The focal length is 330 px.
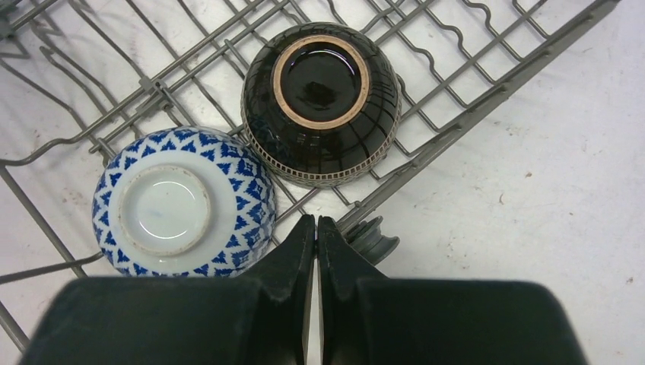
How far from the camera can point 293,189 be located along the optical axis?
0.802 feet

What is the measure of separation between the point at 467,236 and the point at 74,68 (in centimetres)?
32.3

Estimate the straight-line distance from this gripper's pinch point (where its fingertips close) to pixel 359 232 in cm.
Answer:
9.6

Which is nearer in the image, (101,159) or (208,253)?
(208,253)

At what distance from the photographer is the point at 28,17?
252 mm

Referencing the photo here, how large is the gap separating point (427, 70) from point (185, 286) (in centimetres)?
26.0

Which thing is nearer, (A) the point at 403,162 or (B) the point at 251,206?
(B) the point at 251,206

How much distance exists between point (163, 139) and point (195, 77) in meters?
0.08

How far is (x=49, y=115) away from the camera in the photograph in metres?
0.25

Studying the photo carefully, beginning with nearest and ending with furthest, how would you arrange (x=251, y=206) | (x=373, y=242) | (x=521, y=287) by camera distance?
(x=521, y=287), (x=251, y=206), (x=373, y=242)

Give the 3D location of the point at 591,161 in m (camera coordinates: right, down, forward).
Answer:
(0.208, -0.016, 0.251)

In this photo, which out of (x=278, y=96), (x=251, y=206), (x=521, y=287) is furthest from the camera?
(x=251, y=206)

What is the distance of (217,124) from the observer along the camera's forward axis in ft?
0.81

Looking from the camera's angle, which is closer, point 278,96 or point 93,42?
point 278,96

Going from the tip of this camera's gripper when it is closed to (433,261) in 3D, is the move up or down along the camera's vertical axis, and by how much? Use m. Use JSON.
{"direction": "down", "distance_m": 0.040}

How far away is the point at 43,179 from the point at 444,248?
30.1 centimetres

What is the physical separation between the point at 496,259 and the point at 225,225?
19.5 centimetres

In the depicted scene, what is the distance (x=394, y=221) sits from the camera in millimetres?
244

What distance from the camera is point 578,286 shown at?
0.792 feet

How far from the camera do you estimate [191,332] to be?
0.03 metres

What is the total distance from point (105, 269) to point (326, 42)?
0.22 m

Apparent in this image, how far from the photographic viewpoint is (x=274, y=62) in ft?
0.60

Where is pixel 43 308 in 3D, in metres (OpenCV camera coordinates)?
(-0.027, 0.012, 0.031)

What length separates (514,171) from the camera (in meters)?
0.25

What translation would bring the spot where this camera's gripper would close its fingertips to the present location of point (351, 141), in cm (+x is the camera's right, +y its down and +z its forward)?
(2.1, -4.0, 3.4)

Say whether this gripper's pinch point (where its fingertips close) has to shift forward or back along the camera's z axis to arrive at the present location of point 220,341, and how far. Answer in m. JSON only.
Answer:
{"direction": "back", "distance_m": 0.116}

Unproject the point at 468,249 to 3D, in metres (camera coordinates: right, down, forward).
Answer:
(0.109, 0.050, 0.243)
